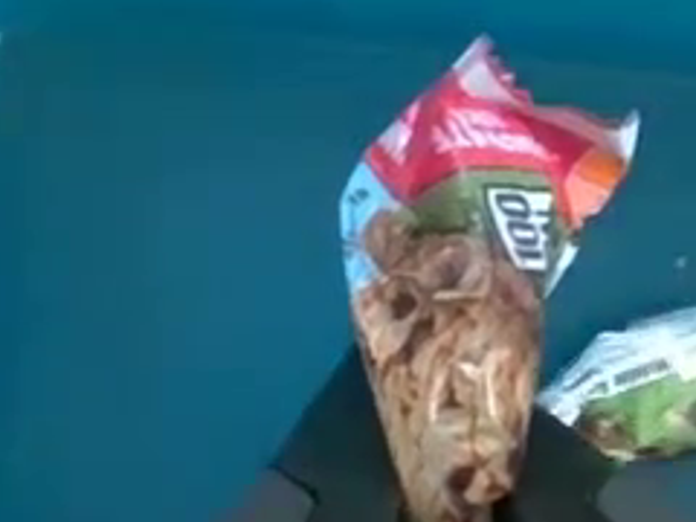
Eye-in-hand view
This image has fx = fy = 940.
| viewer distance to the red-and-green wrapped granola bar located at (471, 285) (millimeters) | 81 |
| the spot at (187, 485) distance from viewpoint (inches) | 9 |
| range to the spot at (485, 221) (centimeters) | 9 |
